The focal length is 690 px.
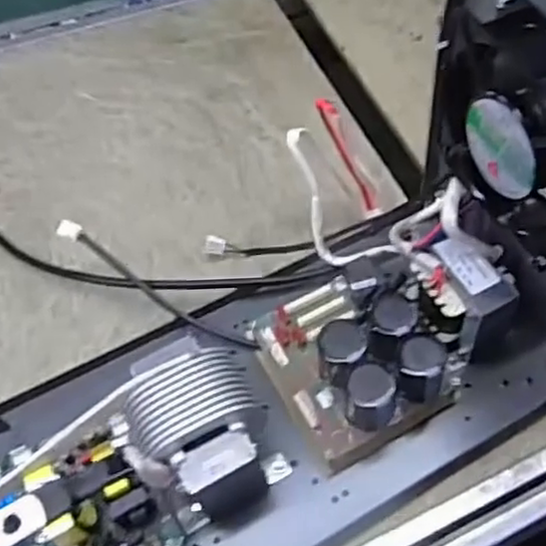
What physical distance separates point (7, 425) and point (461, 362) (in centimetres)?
32.8

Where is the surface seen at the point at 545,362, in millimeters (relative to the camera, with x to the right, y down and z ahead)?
(209, 69, 502)

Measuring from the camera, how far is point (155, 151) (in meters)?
0.670

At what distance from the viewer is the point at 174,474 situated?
0.431 m

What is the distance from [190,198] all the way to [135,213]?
0.161 feet

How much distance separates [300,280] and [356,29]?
1.114 ft

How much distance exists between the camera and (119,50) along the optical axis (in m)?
0.765

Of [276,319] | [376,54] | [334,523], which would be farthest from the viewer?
[376,54]

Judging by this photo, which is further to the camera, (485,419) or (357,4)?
(357,4)

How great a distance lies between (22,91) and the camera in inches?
29.12

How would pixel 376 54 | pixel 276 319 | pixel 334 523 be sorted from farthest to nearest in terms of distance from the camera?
pixel 376 54
pixel 276 319
pixel 334 523

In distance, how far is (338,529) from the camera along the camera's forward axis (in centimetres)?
46.2

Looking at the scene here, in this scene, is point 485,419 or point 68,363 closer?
point 485,419

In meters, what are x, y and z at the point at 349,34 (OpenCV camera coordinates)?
(0.085, -0.259, 0.744)

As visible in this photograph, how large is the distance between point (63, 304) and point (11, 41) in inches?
13.83

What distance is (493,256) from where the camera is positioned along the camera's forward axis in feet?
1.548

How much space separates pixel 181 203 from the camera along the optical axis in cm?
63.5

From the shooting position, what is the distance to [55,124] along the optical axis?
2.335ft

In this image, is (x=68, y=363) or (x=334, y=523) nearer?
(x=334, y=523)

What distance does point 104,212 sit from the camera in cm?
63.6

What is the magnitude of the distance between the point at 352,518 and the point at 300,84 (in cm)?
43.0

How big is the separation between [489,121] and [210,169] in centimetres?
32.4

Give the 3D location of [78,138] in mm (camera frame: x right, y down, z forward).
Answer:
(-179, -128, 697)
